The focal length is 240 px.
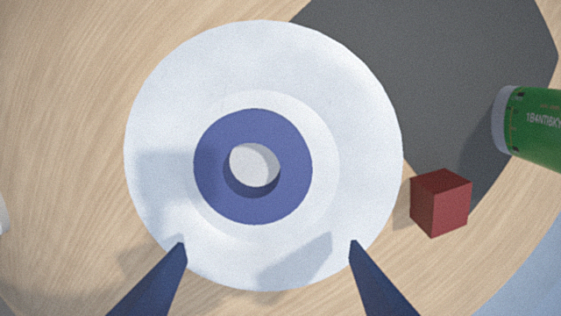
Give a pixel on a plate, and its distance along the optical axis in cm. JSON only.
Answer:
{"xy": [294, 90], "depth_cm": 13.5}

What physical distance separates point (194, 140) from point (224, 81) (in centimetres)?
4.2

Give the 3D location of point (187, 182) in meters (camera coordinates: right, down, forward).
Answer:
(-0.063, 0.016, 0.151)

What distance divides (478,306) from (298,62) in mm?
387

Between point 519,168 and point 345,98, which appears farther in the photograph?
point 519,168

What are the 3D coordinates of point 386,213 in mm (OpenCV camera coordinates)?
(70, 37, 145)

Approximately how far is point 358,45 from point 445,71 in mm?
71

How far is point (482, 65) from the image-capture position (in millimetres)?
132

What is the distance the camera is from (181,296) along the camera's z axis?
186 millimetres

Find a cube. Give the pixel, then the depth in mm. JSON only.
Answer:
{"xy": [439, 201], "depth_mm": 123}

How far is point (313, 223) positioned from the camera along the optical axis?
0.158 m

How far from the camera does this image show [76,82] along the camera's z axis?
13.7 centimetres

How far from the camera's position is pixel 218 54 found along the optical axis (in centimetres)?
12.3

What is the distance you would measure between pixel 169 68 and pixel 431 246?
24.4 cm

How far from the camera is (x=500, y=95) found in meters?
0.133

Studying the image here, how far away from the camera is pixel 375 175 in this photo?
0.141 meters

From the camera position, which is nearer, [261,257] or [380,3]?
[380,3]

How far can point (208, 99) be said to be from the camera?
5.35 inches

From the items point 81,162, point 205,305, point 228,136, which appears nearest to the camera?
point 228,136
